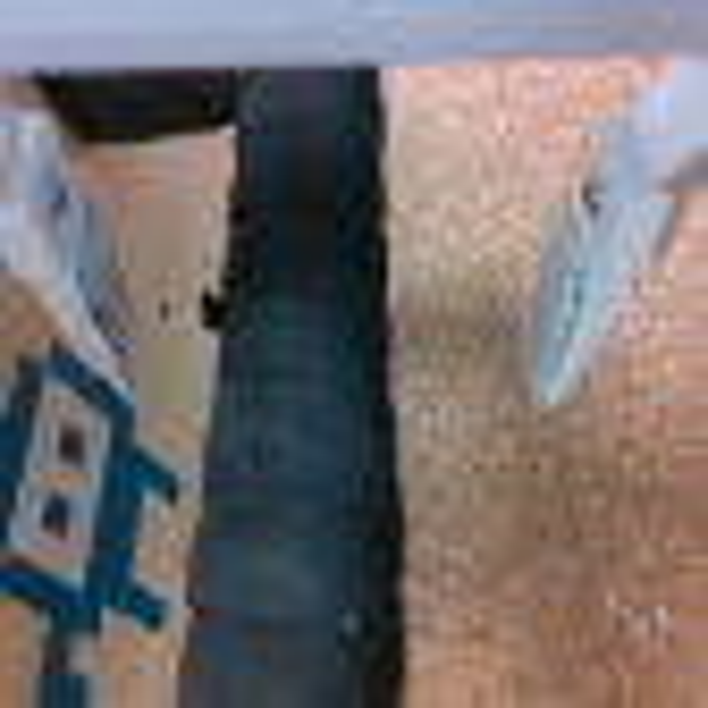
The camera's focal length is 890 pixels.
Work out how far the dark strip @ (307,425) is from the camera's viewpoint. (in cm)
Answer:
12.9
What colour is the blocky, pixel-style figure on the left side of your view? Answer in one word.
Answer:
Blue
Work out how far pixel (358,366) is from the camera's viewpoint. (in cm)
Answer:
13.6
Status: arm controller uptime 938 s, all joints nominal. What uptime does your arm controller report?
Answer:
938 s
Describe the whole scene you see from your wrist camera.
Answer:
Two pale gripper fingers reach in from the left and right edges, with a pale bar across the top. Between them, a segmented band runs from the top to the bottom of the view. To its left is a smooth, light surface with a pixel-style figure on it, and to its right is a speckled tan surface.
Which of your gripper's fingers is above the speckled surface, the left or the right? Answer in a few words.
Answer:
The right finger
